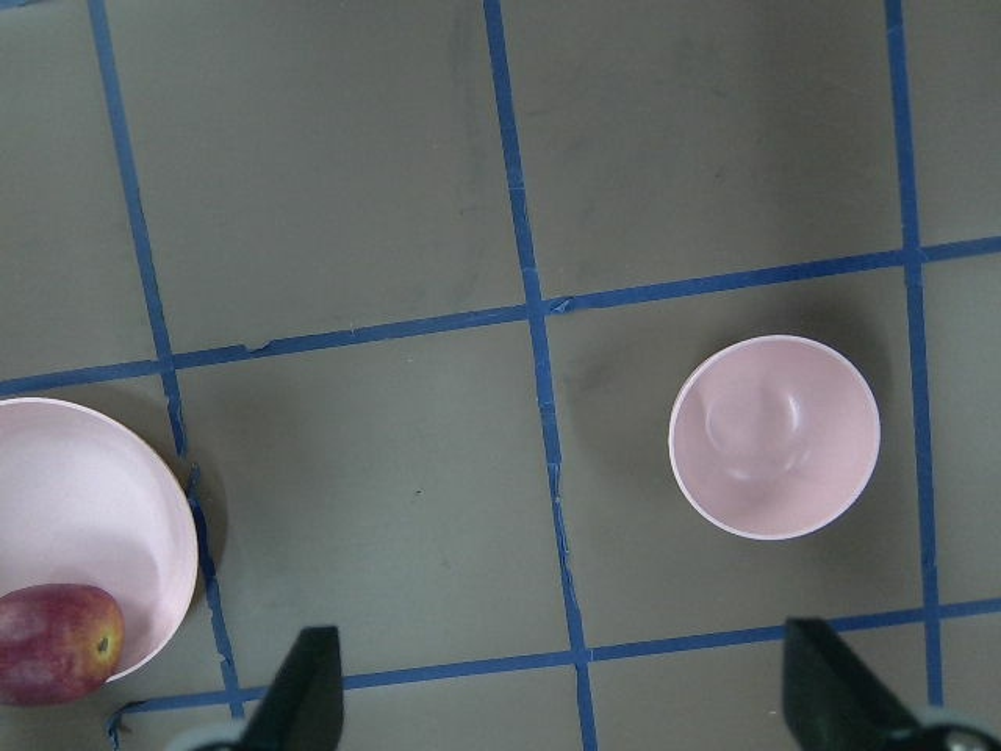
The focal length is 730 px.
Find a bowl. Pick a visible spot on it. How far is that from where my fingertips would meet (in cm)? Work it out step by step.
Where the fingertips would meet: pixel (557, 639), depth: about 16.0 cm
Bowl: pixel (773, 438), depth: about 45.8 cm
Forward = object depth - fingertip depth = 45.8 - 16.0 = 29.8 cm
Right of the fingertips: about 15.8 cm
Down from the fingertips: about -1.9 cm
Straight-line distance = sqrt(forward^2 + right^2 + down^2) = sqrt(29.8^2 + 15.8^2 + (-1.9)^2) = 33.8 cm
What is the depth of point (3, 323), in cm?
46.8
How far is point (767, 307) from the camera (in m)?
0.452
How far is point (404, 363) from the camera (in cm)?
46.3
